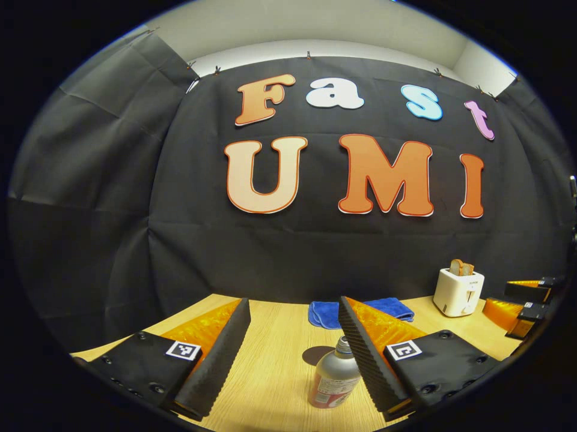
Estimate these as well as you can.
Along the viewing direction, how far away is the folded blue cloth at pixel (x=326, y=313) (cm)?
50.2 cm
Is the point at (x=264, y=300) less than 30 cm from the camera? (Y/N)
N
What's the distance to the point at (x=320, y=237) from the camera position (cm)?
59.1 cm
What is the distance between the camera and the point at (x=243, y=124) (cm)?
63.2 cm
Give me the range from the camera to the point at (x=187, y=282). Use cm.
62.6 cm
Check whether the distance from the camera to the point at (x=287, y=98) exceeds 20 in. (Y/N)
Y
